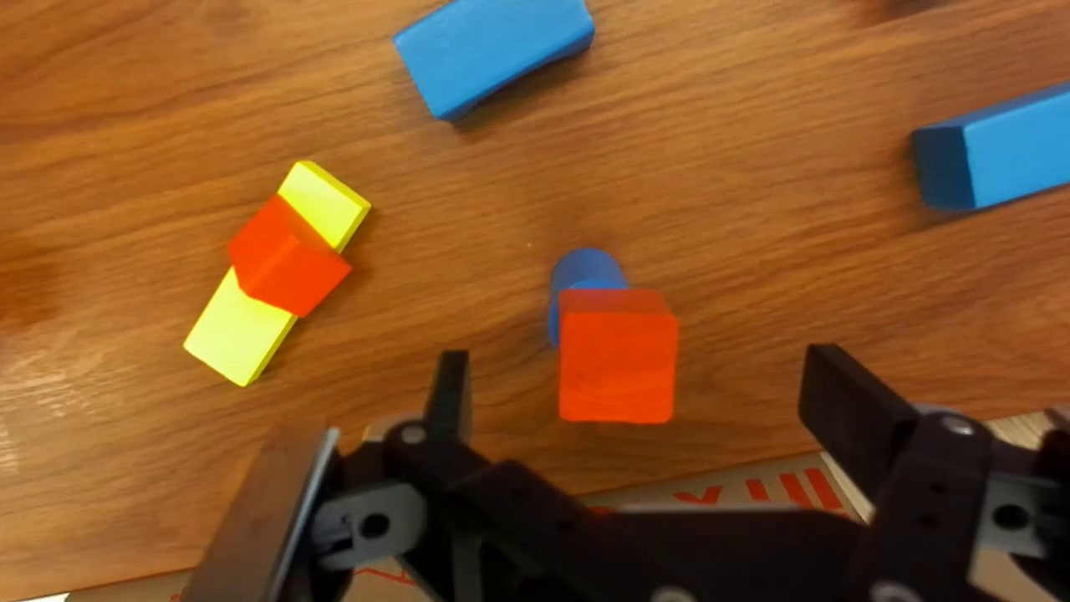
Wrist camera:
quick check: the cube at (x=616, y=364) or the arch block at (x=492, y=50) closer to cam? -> the cube
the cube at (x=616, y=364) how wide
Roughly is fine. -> roughly 3 cm
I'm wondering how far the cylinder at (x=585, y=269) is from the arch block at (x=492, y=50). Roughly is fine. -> roughly 7 cm
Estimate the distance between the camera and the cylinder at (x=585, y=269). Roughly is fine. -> roughly 19 cm
